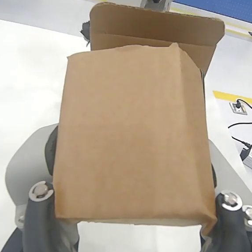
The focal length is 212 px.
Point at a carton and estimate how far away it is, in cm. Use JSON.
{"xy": [133, 136], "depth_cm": 9.2}
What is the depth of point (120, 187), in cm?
8.3
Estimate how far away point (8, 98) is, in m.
0.33
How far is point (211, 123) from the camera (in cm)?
42.8
